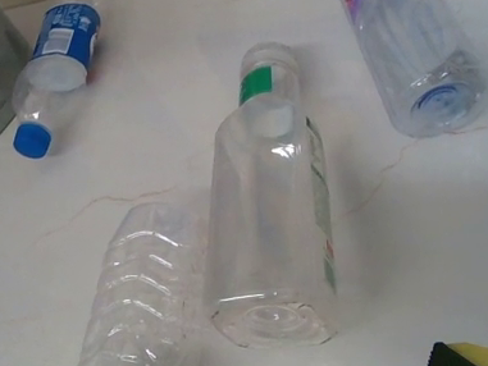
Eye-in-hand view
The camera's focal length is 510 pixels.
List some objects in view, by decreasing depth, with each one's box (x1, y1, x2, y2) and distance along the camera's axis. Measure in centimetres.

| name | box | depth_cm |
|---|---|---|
| plastic bottle blue cap | [13, 123, 53, 159] | 43.5 |
| plastic bottle blue cap | [414, 84, 461, 114] | 28.0 |
| clear plastic bottle | [205, 44, 336, 347] | 23.1 |

